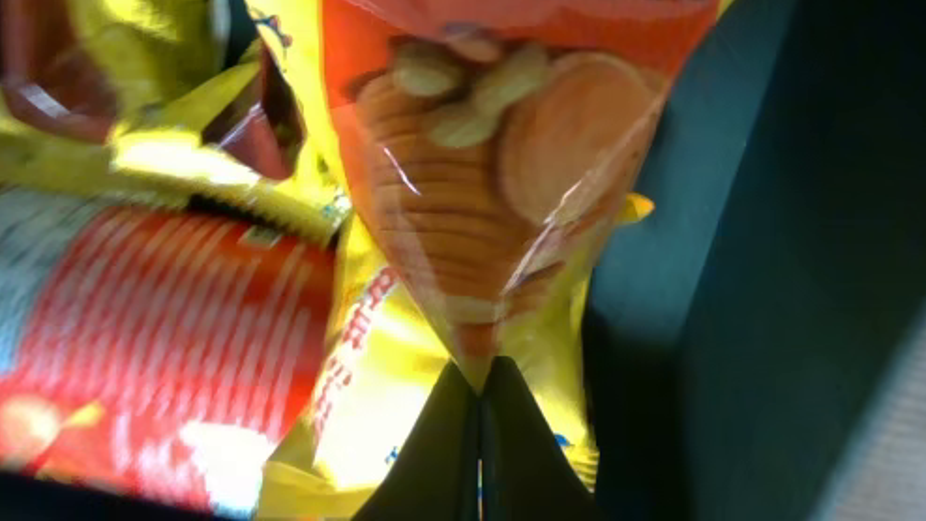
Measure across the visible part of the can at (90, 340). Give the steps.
Physical size ≈ 5.9 cm
Edge pixels: (62, 479), (119, 204)
Apparent size = √((119 − 62)² + (479 − 204)²) = 281 px
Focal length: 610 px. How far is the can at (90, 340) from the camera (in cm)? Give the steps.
Distance = focal length × physical size ÷ apparent size = 610 × 5.9 ÷ 281 = 12.8 cm
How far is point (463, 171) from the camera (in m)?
0.07
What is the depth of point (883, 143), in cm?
10.9
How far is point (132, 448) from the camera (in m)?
0.12
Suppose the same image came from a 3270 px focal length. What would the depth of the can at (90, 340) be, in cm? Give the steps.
Distance = focal length × physical size ÷ apparent size = 3270 × 5.9 ÷ 281 = 68.7 cm
